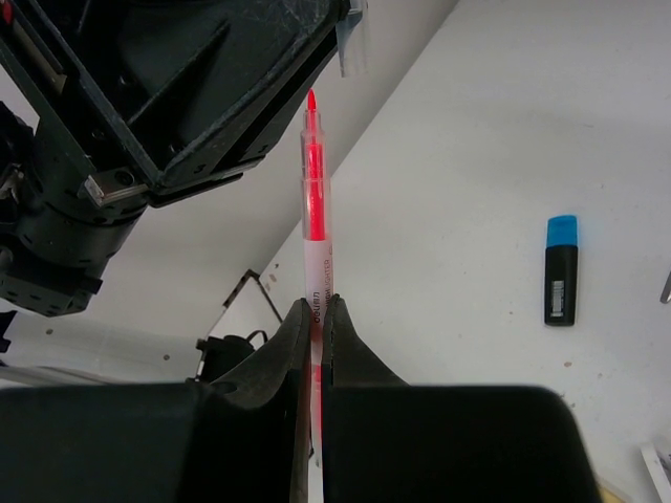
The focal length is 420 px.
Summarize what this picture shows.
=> A black two-fingered gripper holds a pinkish-red highlighter upright above a white surface, where a black marker-like item with a blue cap lies, with dark machinery at the upper left.
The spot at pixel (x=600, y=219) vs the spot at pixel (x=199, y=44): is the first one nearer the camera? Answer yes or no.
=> no
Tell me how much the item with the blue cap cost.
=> Can't tell from the photo.
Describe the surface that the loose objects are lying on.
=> They are lying on a plain white surface with a few small specks and marks on it.
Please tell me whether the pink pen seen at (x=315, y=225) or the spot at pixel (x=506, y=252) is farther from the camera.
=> the spot at pixel (x=506, y=252)
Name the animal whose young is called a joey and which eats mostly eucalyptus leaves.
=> The koala.
